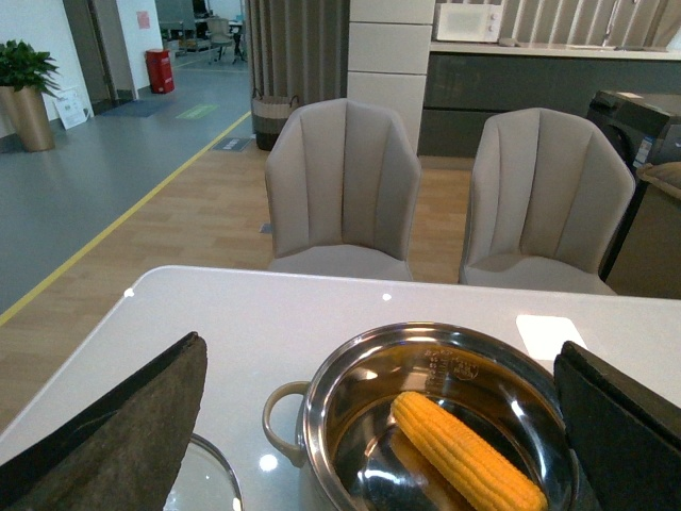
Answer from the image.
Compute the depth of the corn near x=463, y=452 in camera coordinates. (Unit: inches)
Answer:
It's about 15.1 inches away.
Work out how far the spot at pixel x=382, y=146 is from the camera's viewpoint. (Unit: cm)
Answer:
That's 132.3 centimeters.
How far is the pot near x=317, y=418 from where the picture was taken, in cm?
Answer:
Maybe 36.2 centimeters.
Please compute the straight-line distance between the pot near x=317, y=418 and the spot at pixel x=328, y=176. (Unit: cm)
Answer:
The distance is about 110.4 centimeters.
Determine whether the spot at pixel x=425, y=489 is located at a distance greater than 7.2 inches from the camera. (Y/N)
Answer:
Y.
